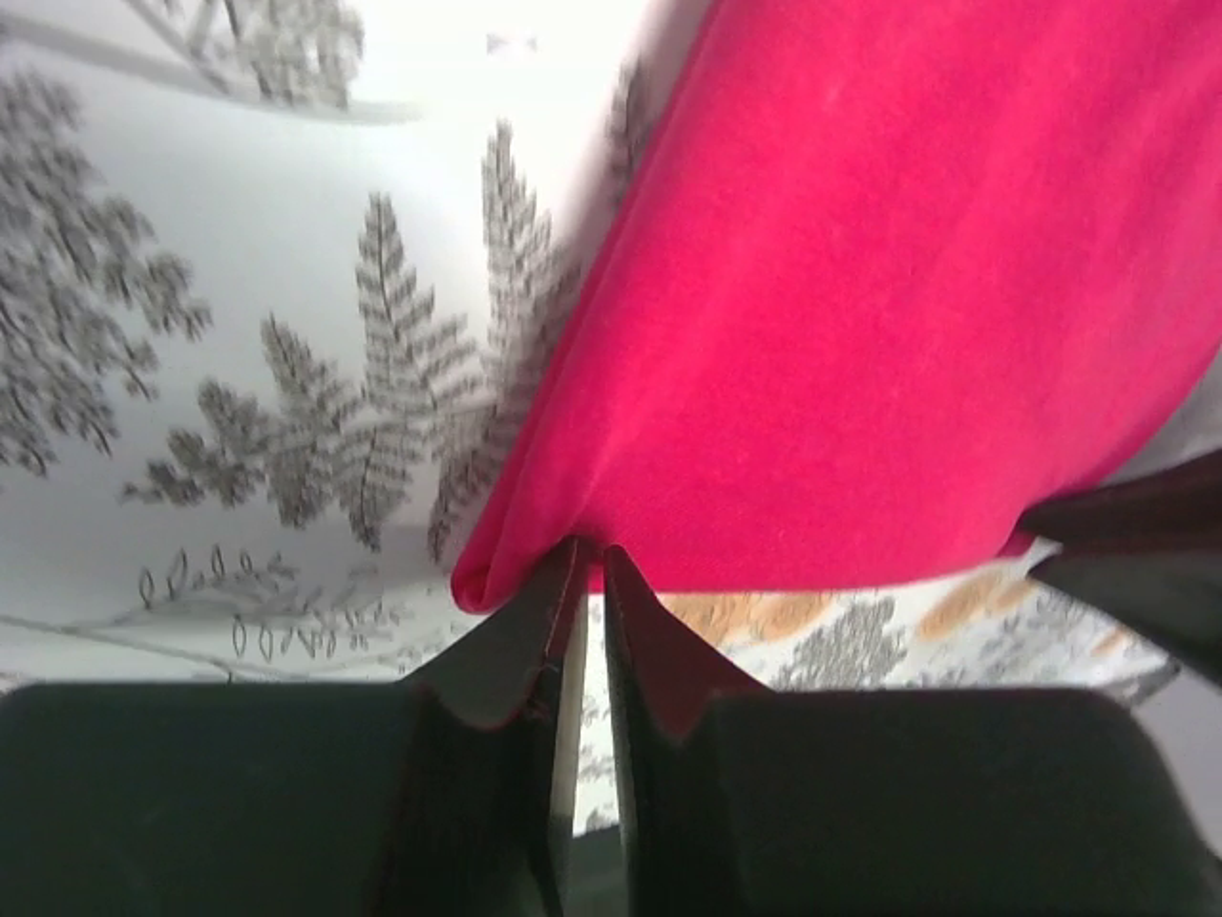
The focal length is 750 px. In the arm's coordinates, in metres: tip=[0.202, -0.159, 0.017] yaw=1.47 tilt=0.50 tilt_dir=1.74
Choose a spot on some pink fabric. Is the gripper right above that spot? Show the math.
Pink fabric: at (902, 295)
Where the gripper would land: (584, 549)
Gap right in the image ≈ 0.064 m
Gap up in the image ≈ 0.044 m
Image right, in the arm's axes = (cos(yaw), sin(yaw)) = (cos(1.47), sin(1.47)) = (0.101, 0.995)
Image up, in the arm's axes = (-sin(yaw), cos(yaw)) = (-0.995, 0.101)
Move = gap right * image right + gap up * image up = 0.064 * (0.101, 0.995) + 0.044 * (-0.995, 0.101) = (-0.037, 0.068) m
Target = tip + move = (0.202, -0.159) + (-0.037, 0.068) = (0.165, -0.091) m
Distance to move = sqrt((-0.037)^2 + 0.068^2) = 0.077 m
Lined up (within 0.02 m)? 0.077 >= 0.02, so no
